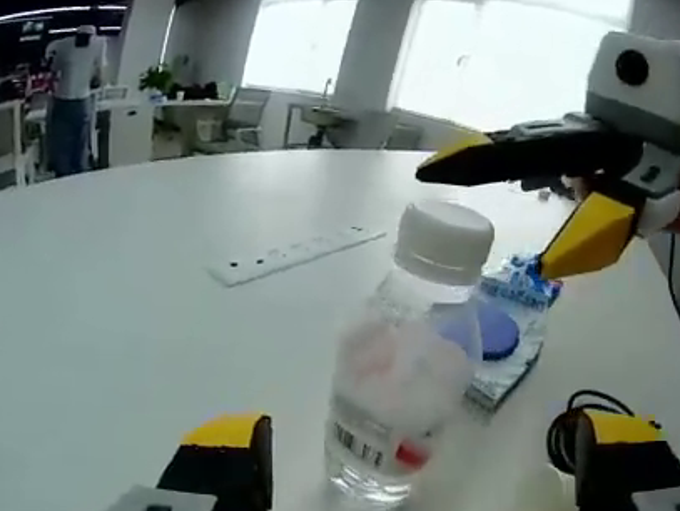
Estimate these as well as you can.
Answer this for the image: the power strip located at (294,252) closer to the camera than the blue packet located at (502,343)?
no
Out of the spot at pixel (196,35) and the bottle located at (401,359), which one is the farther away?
the spot at pixel (196,35)
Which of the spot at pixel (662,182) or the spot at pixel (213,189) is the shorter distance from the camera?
the spot at pixel (662,182)
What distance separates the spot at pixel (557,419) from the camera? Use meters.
0.233 m
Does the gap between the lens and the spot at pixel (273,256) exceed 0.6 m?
no
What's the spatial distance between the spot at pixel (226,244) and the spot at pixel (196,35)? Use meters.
6.099 m
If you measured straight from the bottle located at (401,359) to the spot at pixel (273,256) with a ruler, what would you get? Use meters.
0.348 m
